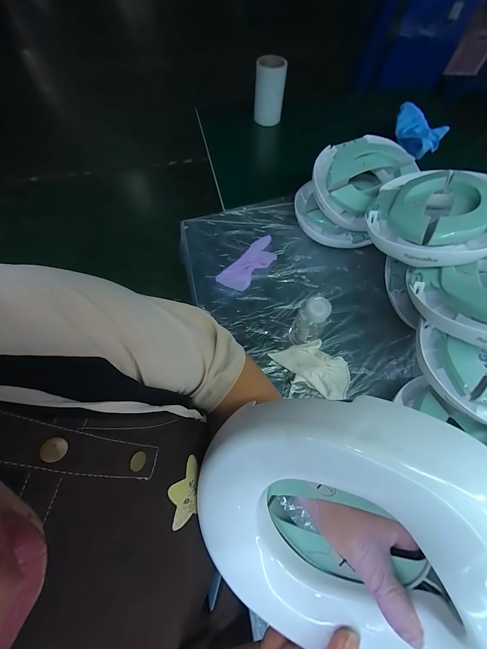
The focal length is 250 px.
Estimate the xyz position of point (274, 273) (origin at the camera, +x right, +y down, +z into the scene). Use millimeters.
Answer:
(80, -133, 656)

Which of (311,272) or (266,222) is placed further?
(266,222)

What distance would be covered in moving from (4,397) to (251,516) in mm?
237

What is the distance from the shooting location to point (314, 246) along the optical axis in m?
0.69

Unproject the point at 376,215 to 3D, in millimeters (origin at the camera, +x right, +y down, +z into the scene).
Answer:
(268, -221, 510)

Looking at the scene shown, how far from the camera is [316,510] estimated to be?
240mm

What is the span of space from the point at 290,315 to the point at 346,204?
295 mm

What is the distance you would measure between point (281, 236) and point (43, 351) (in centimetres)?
64.9

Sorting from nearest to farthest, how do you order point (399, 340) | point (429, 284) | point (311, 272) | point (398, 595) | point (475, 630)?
1. point (475, 630)
2. point (398, 595)
3. point (429, 284)
4. point (399, 340)
5. point (311, 272)

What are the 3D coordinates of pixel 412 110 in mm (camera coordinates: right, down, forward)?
(537, -684, 806)

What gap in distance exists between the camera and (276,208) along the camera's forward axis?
2.461ft

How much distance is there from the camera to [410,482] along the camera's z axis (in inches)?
6.48

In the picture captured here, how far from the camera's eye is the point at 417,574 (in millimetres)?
199

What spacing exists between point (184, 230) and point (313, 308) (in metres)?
0.45

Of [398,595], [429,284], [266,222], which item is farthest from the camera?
[266,222]

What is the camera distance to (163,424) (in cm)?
24.5

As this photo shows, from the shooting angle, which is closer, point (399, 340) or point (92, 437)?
point (92, 437)

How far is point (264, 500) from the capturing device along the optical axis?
0.824 feet

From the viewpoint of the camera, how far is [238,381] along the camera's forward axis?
33.7cm

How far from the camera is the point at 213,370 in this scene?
0.32 m

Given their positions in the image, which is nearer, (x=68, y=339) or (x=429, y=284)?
(x=68, y=339)

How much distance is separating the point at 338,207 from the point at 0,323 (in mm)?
647

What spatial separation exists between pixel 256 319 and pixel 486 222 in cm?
43.7
